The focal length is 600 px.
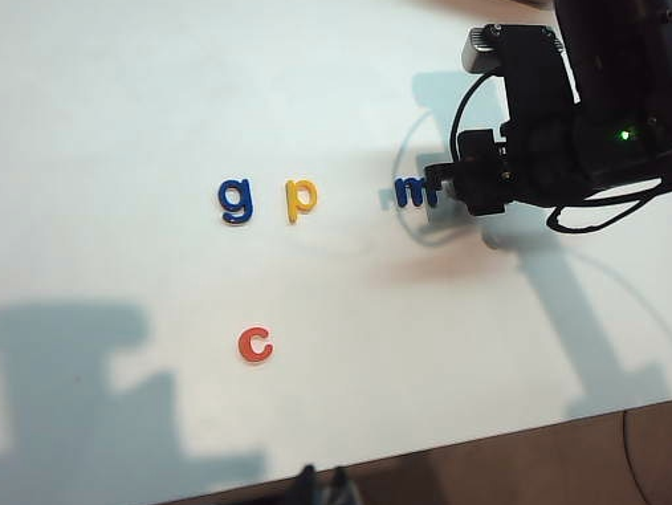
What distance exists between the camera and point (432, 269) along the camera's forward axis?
47.8cm

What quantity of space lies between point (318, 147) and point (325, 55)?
0.270 ft

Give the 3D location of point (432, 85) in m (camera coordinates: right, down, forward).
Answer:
(0.084, -0.145, 0.518)

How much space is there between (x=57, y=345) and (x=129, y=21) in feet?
0.78

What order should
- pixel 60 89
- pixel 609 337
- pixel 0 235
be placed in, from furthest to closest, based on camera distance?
pixel 609 337, pixel 60 89, pixel 0 235

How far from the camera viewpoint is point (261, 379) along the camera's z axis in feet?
1.39

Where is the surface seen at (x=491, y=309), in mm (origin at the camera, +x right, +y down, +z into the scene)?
(127, 47, 484)

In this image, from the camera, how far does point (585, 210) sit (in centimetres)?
53.2

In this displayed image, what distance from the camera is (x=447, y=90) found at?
520 millimetres

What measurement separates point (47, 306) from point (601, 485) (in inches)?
51.27

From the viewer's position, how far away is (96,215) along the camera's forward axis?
42.0 centimetres

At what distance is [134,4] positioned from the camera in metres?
0.46

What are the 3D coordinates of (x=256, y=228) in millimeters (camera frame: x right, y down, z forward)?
(-58, -18, 447)

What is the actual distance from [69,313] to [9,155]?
0.11 meters

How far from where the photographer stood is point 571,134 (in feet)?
1.14

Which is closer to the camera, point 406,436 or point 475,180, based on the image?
point 475,180

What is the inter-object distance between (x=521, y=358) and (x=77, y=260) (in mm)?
337

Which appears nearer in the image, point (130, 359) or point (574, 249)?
point (130, 359)

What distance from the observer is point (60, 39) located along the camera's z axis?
0.44 metres

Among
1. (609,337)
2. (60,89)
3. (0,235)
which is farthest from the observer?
(609,337)

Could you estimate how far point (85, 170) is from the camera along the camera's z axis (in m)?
0.42

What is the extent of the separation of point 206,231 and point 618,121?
279 mm

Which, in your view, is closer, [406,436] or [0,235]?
[0,235]
